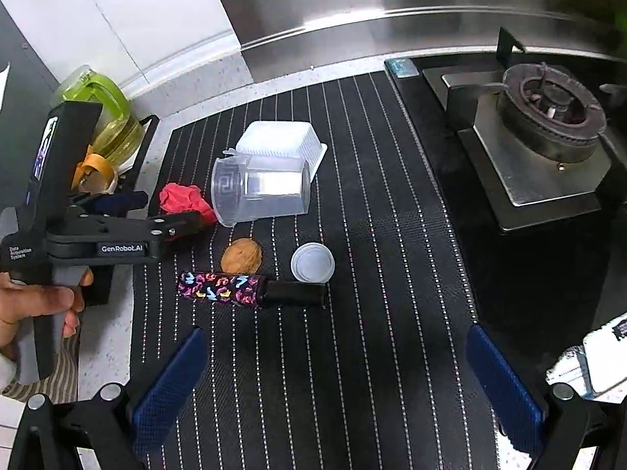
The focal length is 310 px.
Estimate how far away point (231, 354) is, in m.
0.222
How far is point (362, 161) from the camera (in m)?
0.281
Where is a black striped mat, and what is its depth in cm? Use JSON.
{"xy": [335, 392], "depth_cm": 19.5}
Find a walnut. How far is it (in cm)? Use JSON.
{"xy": [240, 255], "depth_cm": 23.8}
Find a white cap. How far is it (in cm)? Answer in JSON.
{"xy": [313, 263], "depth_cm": 22.9}
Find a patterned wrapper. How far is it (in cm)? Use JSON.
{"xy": [219, 288], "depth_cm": 22.3}
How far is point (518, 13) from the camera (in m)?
0.292
